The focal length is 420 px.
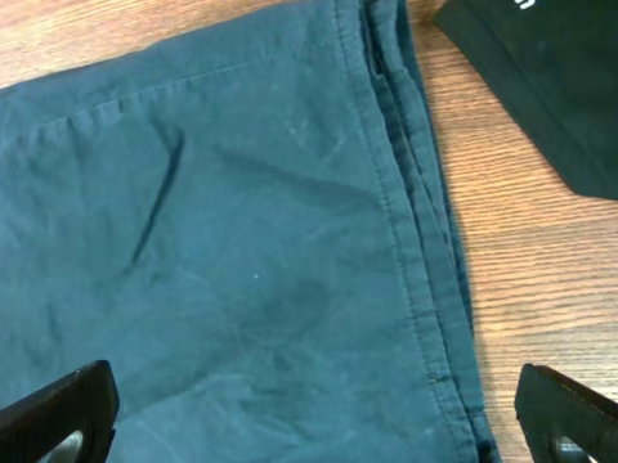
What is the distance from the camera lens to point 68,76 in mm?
247

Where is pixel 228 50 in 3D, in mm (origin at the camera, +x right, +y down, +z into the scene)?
(-43, -97, 224)

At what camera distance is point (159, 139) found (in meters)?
0.236

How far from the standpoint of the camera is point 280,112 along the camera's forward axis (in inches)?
8.67

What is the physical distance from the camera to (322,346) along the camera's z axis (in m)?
0.223

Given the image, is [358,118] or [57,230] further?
[57,230]

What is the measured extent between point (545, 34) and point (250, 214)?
0.164 m

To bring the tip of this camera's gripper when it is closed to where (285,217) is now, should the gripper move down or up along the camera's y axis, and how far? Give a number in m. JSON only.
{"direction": "up", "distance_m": 0.042}

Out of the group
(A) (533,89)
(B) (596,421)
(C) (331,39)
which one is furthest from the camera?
(C) (331,39)

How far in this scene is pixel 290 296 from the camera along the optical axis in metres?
0.225

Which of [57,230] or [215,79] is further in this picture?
[57,230]

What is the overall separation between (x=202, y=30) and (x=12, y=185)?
151mm

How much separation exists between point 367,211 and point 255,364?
10.4cm

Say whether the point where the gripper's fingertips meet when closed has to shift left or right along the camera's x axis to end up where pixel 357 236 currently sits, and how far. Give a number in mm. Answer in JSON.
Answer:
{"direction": "right", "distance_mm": 21}

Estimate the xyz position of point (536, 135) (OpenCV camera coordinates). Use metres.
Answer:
(0.107, -0.045, 0.191)

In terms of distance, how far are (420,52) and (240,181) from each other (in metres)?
0.114

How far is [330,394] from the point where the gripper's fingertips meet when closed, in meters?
0.140

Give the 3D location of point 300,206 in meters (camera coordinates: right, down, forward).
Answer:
(-0.004, -0.013, 0.221)

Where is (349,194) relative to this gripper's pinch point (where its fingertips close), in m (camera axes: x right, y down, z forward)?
(0.017, -0.053, 0.120)

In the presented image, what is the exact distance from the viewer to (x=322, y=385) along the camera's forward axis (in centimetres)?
22.4

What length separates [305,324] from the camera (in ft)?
0.736

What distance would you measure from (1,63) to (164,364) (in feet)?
0.674

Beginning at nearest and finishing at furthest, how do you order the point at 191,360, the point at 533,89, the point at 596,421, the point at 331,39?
the point at 596,421 < the point at 533,89 < the point at 331,39 < the point at 191,360

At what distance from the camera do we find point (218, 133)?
0.750 ft

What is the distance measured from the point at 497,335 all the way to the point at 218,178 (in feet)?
0.546

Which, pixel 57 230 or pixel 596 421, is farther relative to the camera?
pixel 57 230

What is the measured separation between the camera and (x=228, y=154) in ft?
0.748
